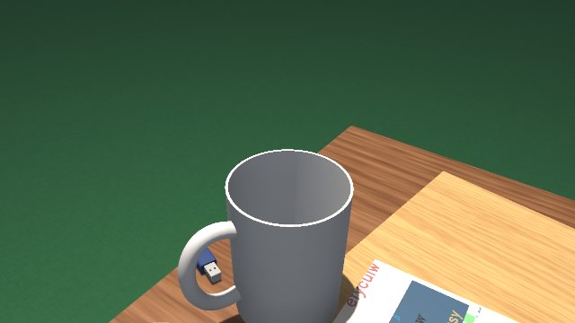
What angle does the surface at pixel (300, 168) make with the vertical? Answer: Roughly 0 deg.
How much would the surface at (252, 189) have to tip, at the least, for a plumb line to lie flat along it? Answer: Roughly 0 deg.
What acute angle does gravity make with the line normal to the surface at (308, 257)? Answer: Roughly 90 deg.
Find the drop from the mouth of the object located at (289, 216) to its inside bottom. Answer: Roughly 92mm.
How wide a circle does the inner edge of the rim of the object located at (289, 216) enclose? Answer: Roughly 71mm.
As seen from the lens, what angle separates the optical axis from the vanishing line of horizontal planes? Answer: Roughly 34 deg.
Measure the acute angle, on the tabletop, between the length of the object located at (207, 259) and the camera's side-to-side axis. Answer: Roughly 56 deg.
